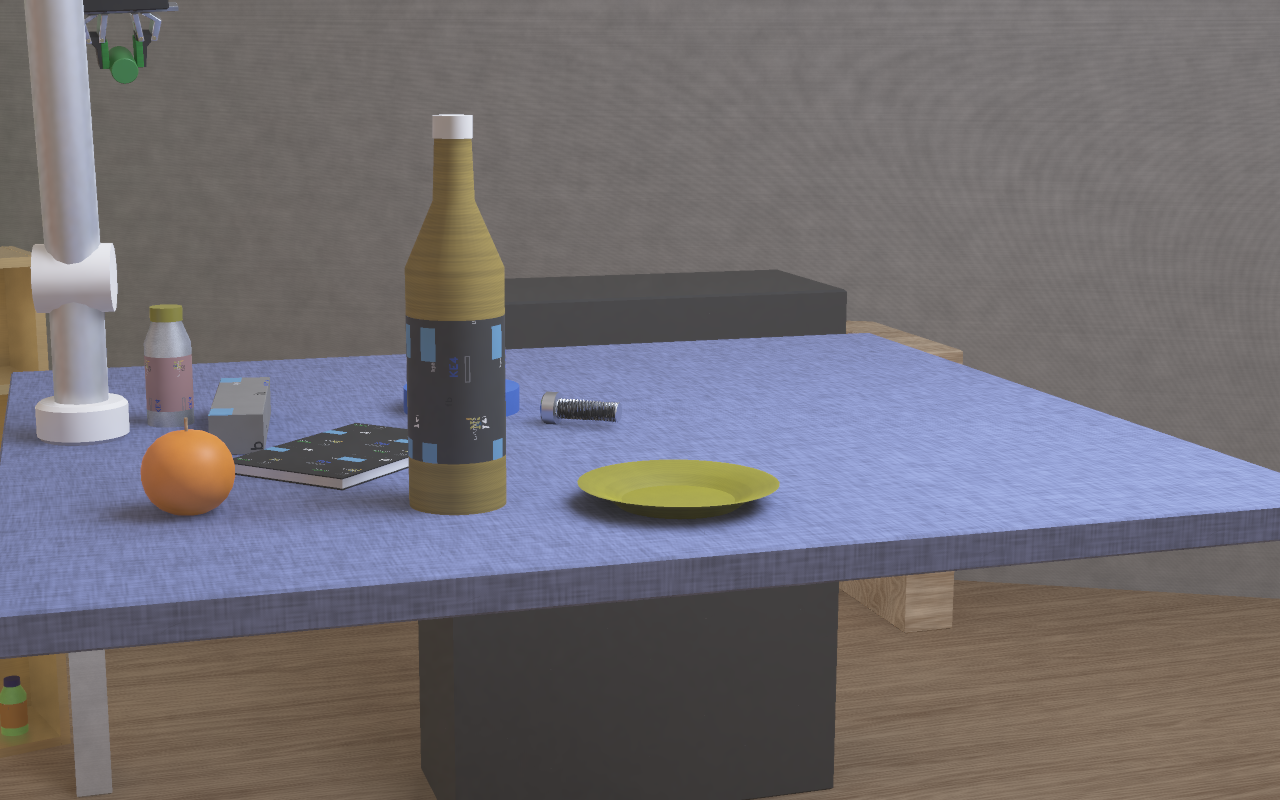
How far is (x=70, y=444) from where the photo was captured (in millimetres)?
1582

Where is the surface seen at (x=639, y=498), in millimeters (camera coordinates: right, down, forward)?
(0, 77, 1389)

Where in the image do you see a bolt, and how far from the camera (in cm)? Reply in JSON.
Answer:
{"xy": [577, 409], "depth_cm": 167.2}

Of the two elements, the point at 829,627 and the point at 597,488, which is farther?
the point at 829,627

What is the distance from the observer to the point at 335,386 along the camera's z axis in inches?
73.90

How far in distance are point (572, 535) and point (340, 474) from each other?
244 millimetres

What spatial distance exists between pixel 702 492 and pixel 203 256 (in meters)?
3.496

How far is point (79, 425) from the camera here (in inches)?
62.12

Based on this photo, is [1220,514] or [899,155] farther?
[899,155]

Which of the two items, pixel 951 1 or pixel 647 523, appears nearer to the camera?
pixel 647 523

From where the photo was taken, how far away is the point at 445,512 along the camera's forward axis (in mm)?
1351

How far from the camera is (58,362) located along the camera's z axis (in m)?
1.587

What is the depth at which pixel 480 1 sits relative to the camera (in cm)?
439.8

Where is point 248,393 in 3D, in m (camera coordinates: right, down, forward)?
(-0.363, -0.006, 1.640)

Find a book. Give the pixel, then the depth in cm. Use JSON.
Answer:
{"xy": [331, 457], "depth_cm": 149.8}

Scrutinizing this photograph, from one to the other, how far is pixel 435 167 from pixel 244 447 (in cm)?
36.5

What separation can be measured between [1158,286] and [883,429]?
2.757 metres

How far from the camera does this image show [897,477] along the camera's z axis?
1481 millimetres

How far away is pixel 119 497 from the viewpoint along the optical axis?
1400 millimetres
